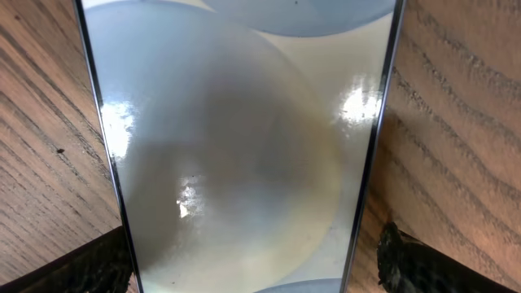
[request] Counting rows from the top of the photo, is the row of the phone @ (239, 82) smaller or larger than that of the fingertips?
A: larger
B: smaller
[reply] B
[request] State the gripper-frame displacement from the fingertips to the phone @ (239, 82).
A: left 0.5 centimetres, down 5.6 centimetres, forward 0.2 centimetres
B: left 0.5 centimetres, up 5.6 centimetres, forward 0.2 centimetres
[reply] B
